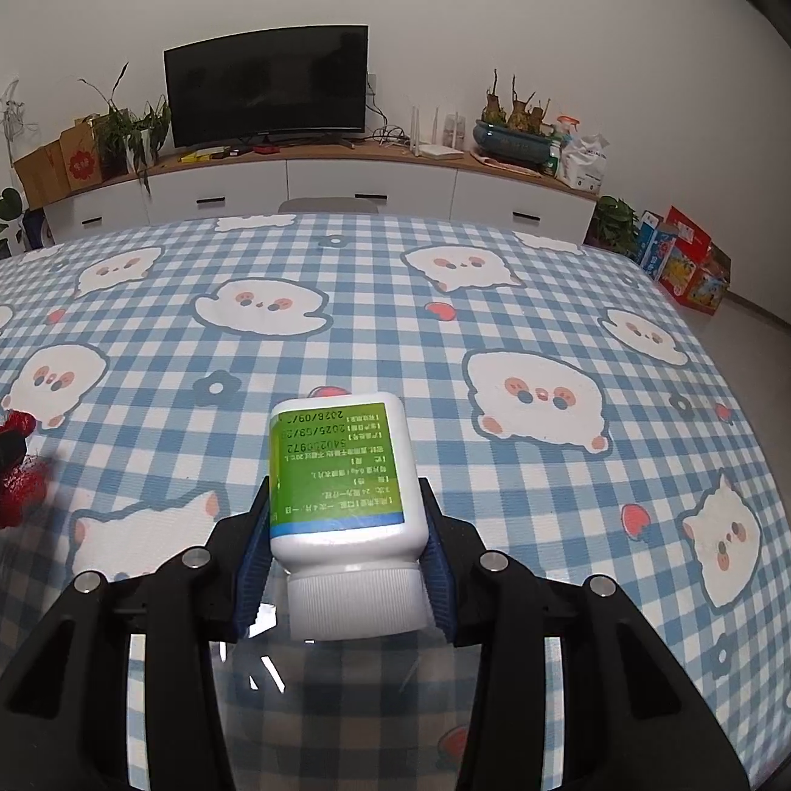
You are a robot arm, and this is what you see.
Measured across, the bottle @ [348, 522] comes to 4 cm.
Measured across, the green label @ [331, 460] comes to 3 cm.
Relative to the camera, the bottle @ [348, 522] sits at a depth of 9 cm.
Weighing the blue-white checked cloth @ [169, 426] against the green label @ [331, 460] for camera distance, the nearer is the green label.
